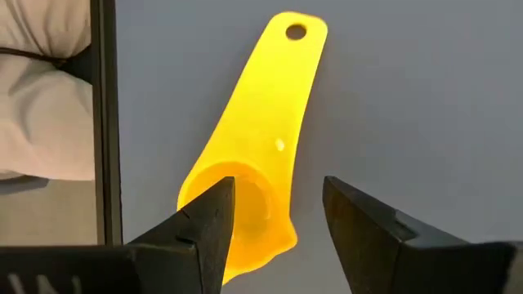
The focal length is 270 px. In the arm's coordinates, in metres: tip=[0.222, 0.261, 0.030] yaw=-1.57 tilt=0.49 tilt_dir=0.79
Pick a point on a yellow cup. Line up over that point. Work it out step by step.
Yellow cup: pixel (254, 164)
Spot straight below the gripper: (286, 191)
Offset right in the picture ≈ -0.010 m
Offset up in the picture ≈ 0.012 m
Picture right, in the arm's axes = (cos(yaw), sin(yaw)) = (cos(-1.57), sin(-1.57)) = (0.001, -1.000)
Picture up, in the arm's axes = (-sin(yaw), cos(yaw)) = (1.000, 0.001)
Move = offset right × picture right + offset up × picture up = -0.010 × (0.001, -1.000) + 0.012 × (1.000, 0.001) = (0.012, 0.010) m
Goal = tip + move = (0.222, 0.261) + (0.012, 0.010) = (0.234, 0.271) m
Distance to move = √(0.012² + 0.010²) = 0.016 m
Lined up before the move (within 0.02 m)? 0.016 < 0.02, so yes
